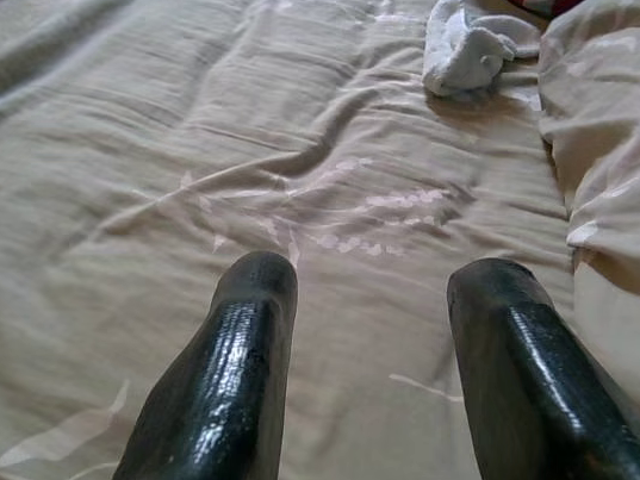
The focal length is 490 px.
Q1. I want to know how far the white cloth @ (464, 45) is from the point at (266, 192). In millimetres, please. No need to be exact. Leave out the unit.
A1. 256

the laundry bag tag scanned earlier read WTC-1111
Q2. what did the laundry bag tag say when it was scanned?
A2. WTC-1111

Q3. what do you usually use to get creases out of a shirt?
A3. an iron

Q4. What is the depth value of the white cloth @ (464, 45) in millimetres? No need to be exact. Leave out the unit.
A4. 472

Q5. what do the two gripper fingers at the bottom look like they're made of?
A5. they look like they're made of shiny dark plastic or rubber.

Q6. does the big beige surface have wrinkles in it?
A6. yes, it's wrinkled

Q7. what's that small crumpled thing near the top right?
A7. a bunched-up white cloth

